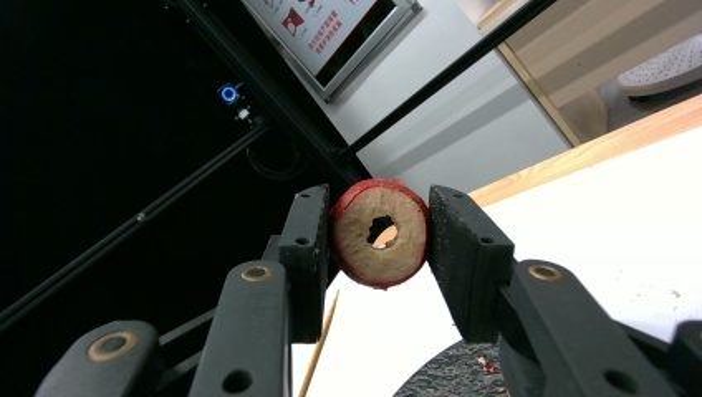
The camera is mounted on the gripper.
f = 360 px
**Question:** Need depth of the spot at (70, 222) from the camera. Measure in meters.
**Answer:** 1.072 m from the camera.

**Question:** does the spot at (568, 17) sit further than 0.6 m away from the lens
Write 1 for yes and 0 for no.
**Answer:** 1

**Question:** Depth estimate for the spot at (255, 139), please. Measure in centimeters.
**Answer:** Somewhere near 155.2 cm.

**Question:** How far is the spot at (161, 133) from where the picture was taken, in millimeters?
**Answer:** Around 1322 mm.

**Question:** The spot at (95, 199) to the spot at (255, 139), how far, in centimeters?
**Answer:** I get 63.6 cm.

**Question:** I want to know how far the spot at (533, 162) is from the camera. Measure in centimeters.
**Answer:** Roughly 150.9 cm from the viewpoint.

